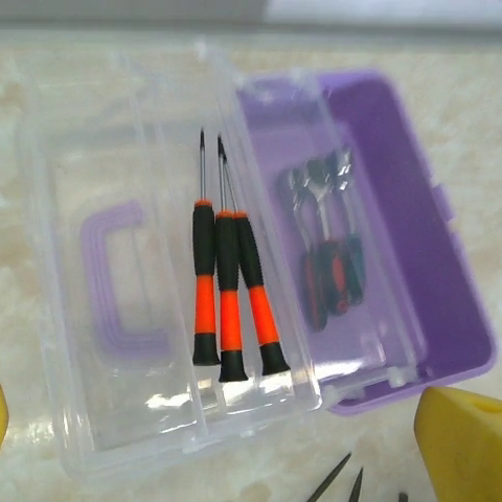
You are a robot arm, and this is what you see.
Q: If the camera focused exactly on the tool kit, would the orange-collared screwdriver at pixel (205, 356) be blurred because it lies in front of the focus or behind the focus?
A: in front of the focus
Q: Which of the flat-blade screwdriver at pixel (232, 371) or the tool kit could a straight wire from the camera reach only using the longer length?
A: the tool kit
